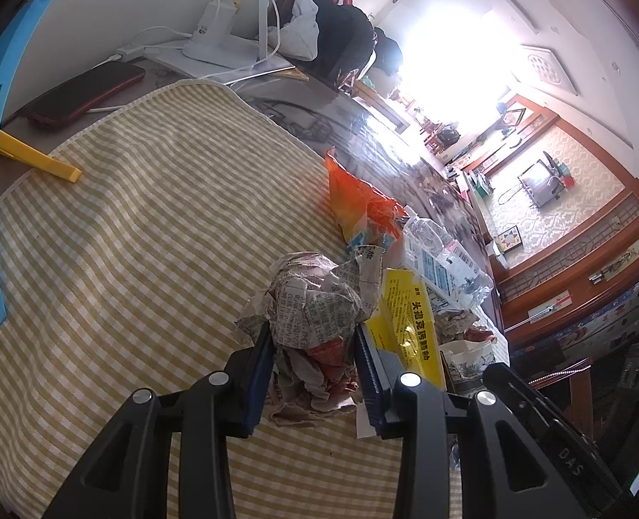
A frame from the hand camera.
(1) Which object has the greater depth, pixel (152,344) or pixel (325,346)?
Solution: Pixel (152,344)
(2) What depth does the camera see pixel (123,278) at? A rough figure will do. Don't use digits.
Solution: Five inches
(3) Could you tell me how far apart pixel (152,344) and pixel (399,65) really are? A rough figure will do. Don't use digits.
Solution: One hundred forty-six inches
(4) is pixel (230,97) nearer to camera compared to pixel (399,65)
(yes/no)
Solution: Yes
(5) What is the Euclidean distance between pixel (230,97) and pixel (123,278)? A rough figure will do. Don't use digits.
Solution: Eleven inches
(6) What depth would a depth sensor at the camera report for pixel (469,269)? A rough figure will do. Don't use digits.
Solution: Twelve inches
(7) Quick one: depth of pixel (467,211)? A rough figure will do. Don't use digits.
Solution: Twenty-seven inches
